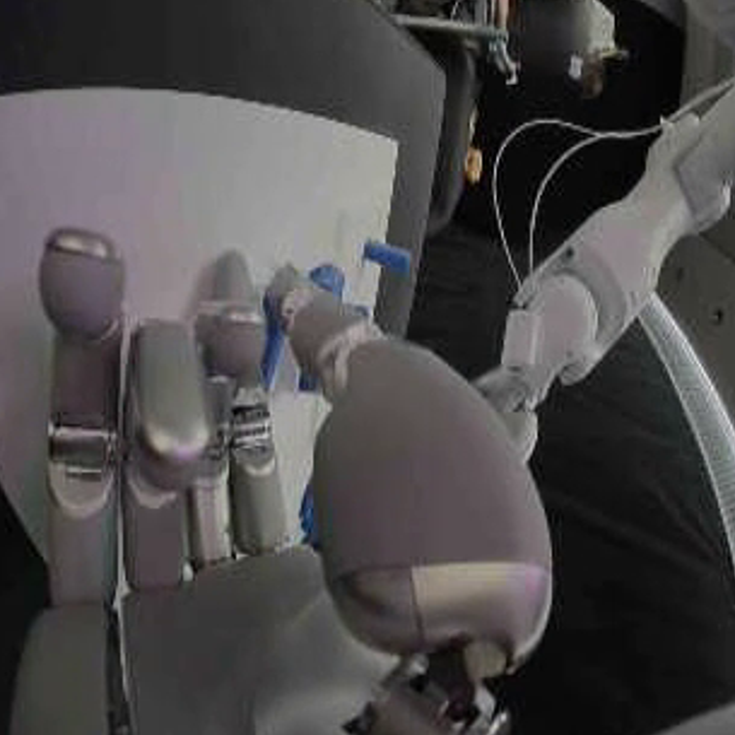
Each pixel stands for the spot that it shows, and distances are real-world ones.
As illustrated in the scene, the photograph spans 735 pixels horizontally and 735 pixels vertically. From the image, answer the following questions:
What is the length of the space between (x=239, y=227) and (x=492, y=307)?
77.37 inches

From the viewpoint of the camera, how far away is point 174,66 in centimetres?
7.8

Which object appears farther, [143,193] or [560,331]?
[560,331]

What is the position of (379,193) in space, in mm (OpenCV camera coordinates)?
(16, -135, 304)

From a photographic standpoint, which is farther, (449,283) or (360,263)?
(449,283)

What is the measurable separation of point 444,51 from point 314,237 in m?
1.391

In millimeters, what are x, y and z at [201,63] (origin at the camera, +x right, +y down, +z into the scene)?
(-55, -91, 87)

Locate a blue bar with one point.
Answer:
(275,357)

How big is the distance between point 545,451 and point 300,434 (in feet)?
4.033

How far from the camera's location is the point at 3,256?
0.042m

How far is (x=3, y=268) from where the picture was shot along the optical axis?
43 millimetres

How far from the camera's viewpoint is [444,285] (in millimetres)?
2016

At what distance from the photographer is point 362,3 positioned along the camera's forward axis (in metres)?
0.184

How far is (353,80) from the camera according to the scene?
7.96 inches

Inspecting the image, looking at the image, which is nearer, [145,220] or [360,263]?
[145,220]

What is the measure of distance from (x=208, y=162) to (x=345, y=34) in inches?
5.78

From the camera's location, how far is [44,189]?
0.159 ft

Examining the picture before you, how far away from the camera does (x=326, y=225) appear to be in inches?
8.31
